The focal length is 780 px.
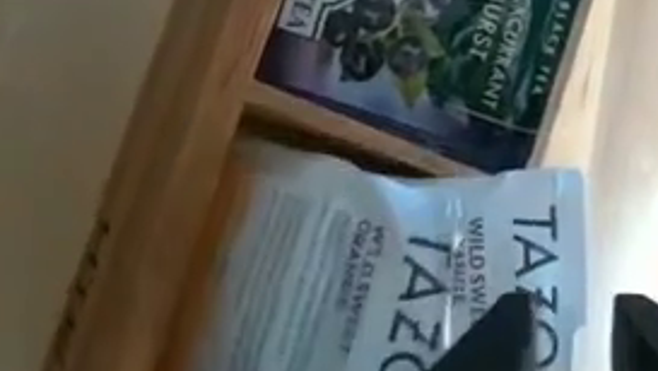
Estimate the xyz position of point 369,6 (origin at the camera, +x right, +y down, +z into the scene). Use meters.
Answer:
(0.010, -0.041, 0.180)

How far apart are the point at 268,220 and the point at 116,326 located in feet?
0.11

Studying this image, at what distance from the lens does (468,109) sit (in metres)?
0.18

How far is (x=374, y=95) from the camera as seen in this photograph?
7.04 inches

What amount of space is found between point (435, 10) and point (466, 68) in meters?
0.01

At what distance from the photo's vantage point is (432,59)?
17.8 cm

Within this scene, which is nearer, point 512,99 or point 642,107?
point 512,99

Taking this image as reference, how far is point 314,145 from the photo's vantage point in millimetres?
170

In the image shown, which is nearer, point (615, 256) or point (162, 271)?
point (162, 271)

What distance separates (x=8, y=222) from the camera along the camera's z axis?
0.18m

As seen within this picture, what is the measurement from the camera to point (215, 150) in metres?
0.15

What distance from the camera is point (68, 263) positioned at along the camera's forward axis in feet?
0.62

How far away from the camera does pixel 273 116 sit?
0.16 meters

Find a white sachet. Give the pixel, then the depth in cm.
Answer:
(353, 285), 15.3 cm

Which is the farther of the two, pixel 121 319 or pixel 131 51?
pixel 131 51

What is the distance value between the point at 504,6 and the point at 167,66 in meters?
0.07

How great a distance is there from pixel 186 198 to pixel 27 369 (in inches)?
2.51

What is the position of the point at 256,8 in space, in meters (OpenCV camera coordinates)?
(-0.012, -0.033, 0.152)
